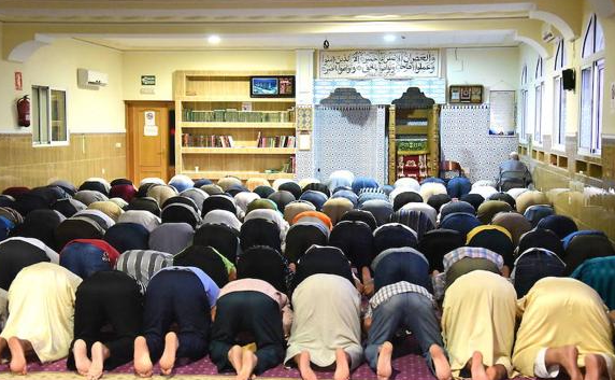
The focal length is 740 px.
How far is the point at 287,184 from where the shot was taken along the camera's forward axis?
10.7 metres

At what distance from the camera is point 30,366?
4.71 m

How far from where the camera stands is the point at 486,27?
34.2 feet

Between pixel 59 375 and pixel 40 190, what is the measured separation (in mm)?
5576

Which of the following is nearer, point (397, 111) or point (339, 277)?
point (339, 277)

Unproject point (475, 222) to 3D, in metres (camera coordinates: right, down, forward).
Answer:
(1.69, 0.32, 7.46)

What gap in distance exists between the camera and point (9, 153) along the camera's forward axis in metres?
10.6

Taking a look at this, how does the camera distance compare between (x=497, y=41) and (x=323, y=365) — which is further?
(x=497, y=41)

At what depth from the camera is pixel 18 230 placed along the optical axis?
720 cm

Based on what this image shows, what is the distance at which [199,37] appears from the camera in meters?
11.0

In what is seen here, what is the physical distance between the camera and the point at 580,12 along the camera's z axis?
27.6 ft

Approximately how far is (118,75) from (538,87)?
7.90 metres

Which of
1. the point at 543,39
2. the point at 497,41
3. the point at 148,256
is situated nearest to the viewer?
the point at 148,256

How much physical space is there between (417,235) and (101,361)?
13.3ft

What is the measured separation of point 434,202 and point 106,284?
18.1 ft

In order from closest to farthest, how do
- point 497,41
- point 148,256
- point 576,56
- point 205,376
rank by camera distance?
point 205,376 → point 148,256 → point 576,56 → point 497,41

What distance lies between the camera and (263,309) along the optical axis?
183 inches

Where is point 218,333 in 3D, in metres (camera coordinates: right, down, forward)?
(-0.56, 0.91, 4.70)

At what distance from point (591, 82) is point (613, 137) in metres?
1.52

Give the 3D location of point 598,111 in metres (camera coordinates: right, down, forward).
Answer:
(3.09, -0.83, 7.87)

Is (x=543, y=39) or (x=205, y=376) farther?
(x=543, y=39)

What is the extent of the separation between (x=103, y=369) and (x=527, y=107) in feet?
32.4

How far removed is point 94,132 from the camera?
1343 centimetres
